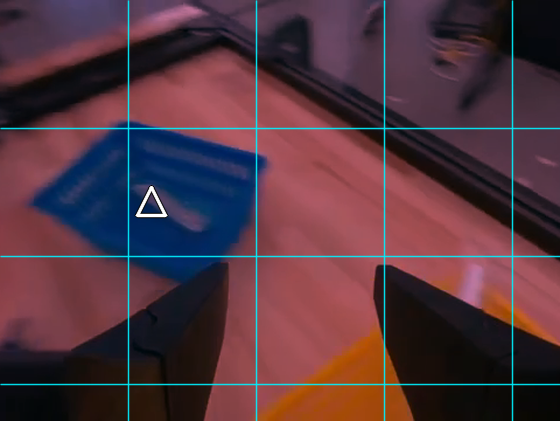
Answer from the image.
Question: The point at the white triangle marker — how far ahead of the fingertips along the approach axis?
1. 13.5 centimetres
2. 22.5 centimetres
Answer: 2.

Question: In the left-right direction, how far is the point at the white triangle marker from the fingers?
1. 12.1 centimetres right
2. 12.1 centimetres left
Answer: 2.

